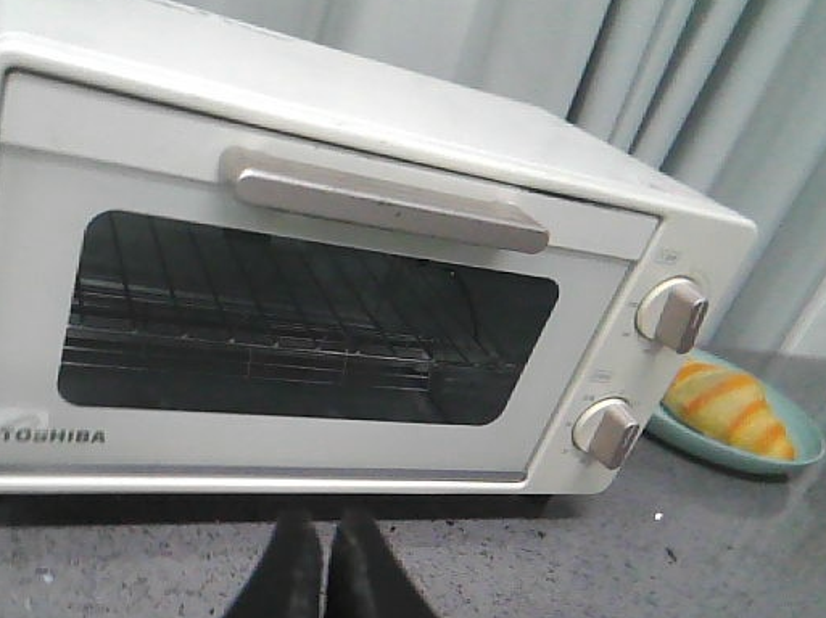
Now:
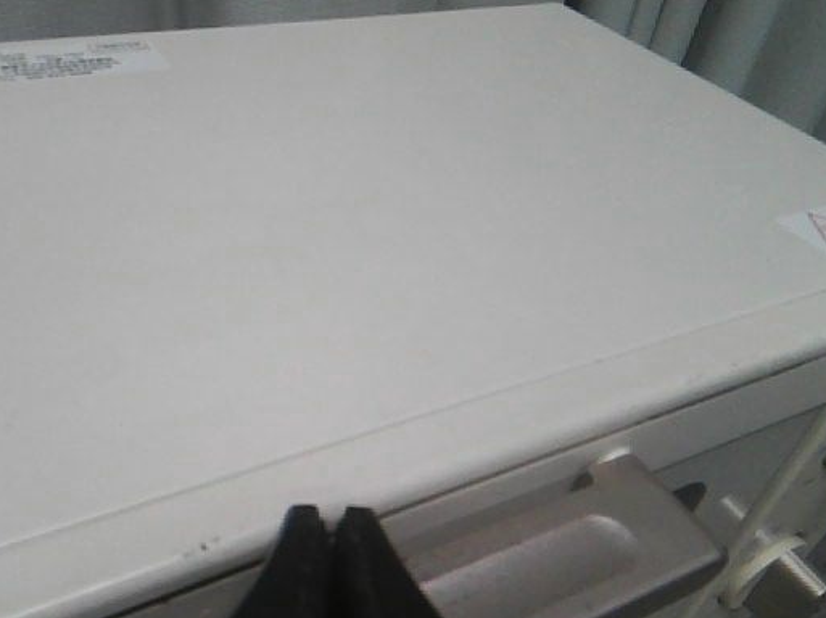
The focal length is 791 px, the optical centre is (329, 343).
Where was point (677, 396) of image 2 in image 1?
[526, 176]
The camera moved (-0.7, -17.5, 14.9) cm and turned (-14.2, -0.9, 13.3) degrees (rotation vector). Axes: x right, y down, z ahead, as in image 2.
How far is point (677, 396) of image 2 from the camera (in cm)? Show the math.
In image 1: (526, 176)
Lens distortion: small
With the camera's turn undone = (526, 176) rotated by (14.2, 0.9, -13.3) degrees = (487, -93)
Shift in y = -93 - 396 = -489 px
Pixels from centre = -93 - 343 = -436 px
Depth = (focal length * move down - pixels from centre * move ahead) / shift = (791 * (-17.5) - (-436) * 14.9) / (-489) = (-13842.5 - (-6496.4)) / (-489) = -7346.1 / (-489) = 15.0 cm
